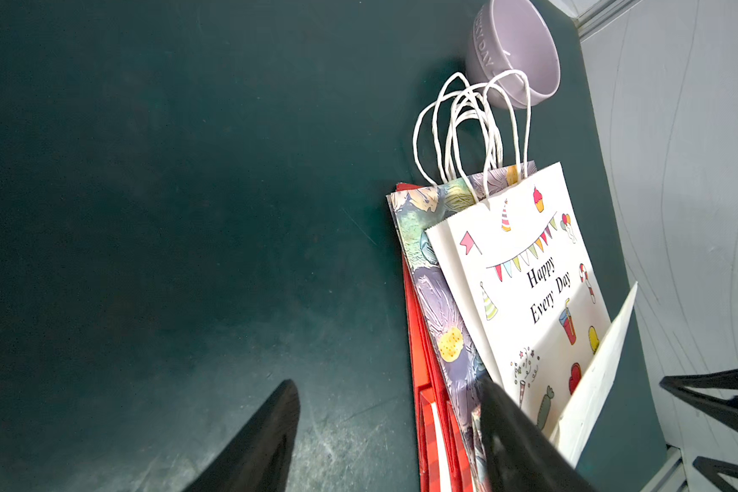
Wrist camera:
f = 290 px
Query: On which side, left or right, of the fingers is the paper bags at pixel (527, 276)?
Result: right
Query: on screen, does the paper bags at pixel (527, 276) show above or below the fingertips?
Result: above
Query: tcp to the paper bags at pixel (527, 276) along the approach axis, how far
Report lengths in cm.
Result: 16.0
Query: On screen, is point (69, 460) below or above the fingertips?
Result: below
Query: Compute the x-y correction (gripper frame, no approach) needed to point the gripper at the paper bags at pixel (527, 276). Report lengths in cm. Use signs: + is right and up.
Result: [13.0, -6.4]
